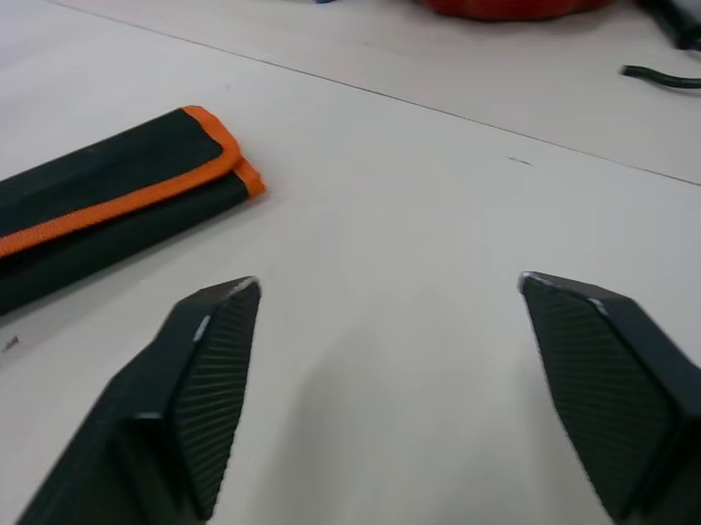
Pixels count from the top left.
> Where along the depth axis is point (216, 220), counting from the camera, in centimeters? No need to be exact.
Approximately 19 centimeters.
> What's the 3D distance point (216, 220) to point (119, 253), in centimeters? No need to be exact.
Approximately 4 centimeters.
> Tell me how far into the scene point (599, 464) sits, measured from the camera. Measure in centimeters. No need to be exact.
Approximately 7 centimeters.
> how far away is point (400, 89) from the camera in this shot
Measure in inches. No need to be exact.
Approximately 10 inches.
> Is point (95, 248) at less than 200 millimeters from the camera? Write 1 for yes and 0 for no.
1
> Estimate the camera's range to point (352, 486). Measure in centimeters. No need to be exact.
Approximately 11 centimeters.
